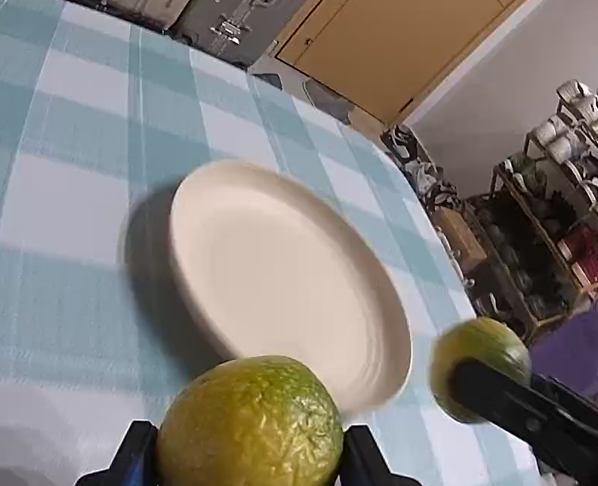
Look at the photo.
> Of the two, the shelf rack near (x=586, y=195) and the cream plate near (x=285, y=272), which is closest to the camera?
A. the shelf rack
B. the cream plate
B.
